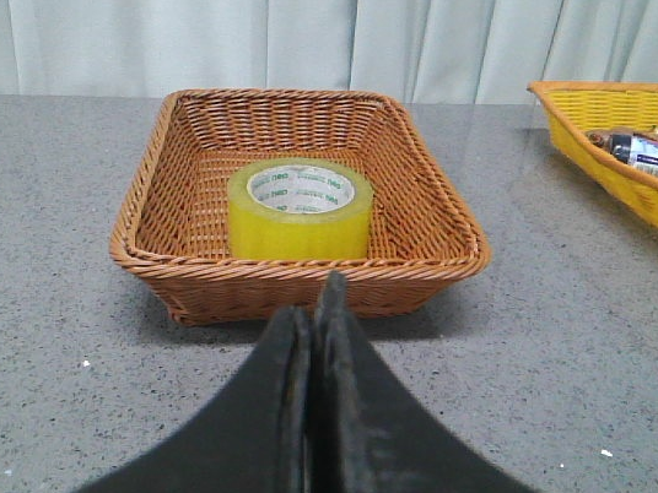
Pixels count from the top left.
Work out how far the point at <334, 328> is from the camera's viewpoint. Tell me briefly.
I'd estimate 106 mm.

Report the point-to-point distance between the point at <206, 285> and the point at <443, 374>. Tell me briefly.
Around 159 mm.

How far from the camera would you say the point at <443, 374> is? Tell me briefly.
Roughly 388 mm.

